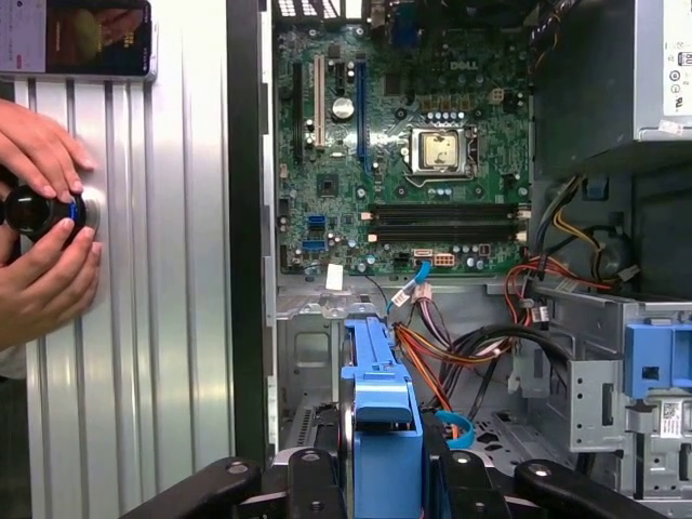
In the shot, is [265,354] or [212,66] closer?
[265,354]

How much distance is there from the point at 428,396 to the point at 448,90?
0.994ft

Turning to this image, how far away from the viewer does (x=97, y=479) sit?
1.458 ft

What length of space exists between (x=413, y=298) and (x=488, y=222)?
10.3 centimetres

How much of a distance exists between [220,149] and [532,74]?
1.043 feet

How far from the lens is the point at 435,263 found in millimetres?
406

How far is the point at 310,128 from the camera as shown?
1.337 ft

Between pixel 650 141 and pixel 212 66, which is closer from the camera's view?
pixel 650 141

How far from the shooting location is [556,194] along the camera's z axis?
1.393 feet

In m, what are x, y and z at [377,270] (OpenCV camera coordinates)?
(0.031, 0.006, 0.418)

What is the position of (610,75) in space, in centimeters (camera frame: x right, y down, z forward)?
(18.5, -13.3, 29.6)

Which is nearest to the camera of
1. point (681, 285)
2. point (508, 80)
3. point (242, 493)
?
point (242, 493)

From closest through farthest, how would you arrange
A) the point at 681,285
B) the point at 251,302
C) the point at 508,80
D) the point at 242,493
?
the point at 242,493 → the point at 251,302 → the point at 681,285 → the point at 508,80

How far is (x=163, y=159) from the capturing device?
434 mm

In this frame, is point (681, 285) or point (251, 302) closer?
point (251, 302)

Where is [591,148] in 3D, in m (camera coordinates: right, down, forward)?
(0.187, -0.088, 0.322)

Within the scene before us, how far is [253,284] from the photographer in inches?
10.36

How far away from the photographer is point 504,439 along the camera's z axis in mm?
389

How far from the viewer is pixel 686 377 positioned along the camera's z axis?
27.4 centimetres

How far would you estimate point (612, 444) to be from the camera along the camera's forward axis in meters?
0.278

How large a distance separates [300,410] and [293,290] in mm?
117

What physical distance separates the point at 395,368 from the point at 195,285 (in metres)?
0.322

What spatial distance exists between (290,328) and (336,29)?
29.6 centimetres
